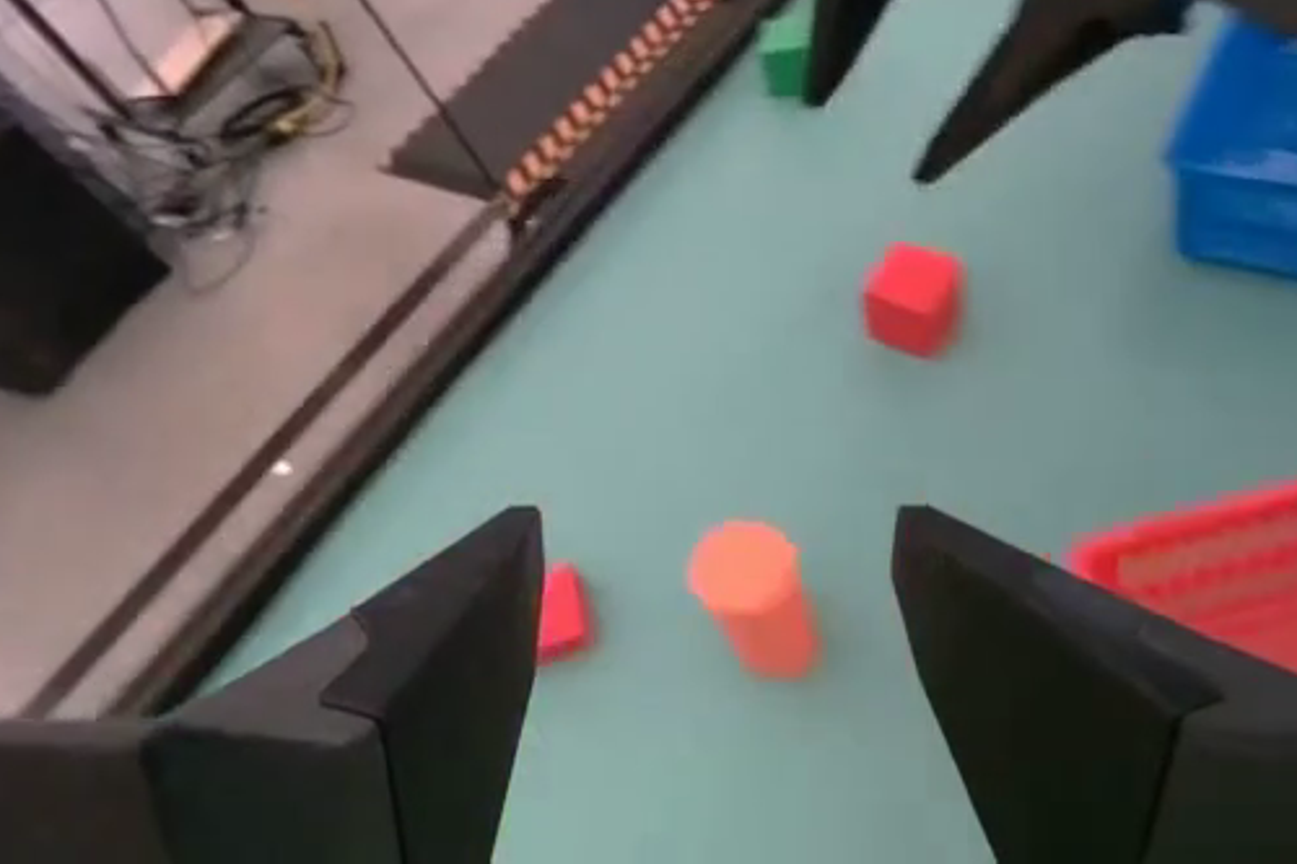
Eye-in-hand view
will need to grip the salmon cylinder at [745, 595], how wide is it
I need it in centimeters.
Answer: Around 3 centimeters across.
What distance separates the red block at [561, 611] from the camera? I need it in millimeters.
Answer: It's 309 millimeters away.
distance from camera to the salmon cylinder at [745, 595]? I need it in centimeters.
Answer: Maybe 24 centimeters.
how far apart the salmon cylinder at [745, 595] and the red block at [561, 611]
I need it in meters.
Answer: ~0.09 meters
